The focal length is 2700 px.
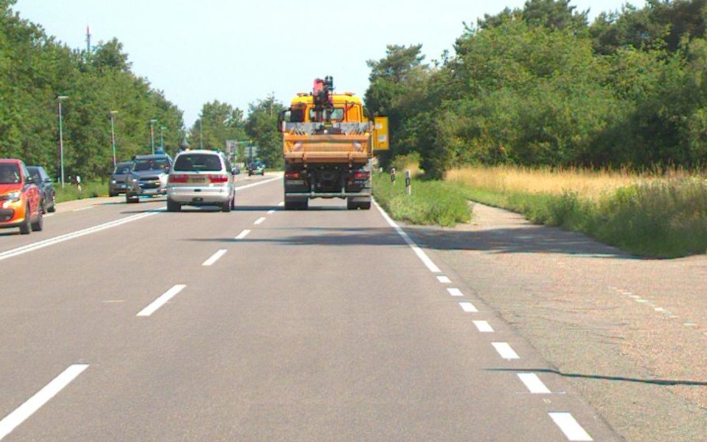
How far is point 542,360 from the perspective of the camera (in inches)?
785

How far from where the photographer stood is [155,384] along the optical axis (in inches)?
698

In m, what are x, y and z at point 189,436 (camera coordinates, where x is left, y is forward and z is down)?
(0.88, 14.47, 1.15)

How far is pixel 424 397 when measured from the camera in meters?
16.7

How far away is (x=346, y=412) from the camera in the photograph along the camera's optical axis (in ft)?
51.9

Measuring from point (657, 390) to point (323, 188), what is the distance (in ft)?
190

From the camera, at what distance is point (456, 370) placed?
18650 mm

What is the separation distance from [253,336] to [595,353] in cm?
302

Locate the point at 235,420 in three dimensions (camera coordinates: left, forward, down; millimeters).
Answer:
(679, 15438, 1130)

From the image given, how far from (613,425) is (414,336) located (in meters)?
7.26

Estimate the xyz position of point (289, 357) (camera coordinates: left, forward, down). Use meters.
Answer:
(0.47, 19.95, 1.00)

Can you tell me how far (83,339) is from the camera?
2185 cm

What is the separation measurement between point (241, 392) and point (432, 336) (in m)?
5.18

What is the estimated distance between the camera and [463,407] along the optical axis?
16.1 meters

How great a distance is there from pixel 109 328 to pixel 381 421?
26.7 ft

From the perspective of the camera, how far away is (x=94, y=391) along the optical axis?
1724 cm

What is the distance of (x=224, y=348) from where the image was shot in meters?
20.9
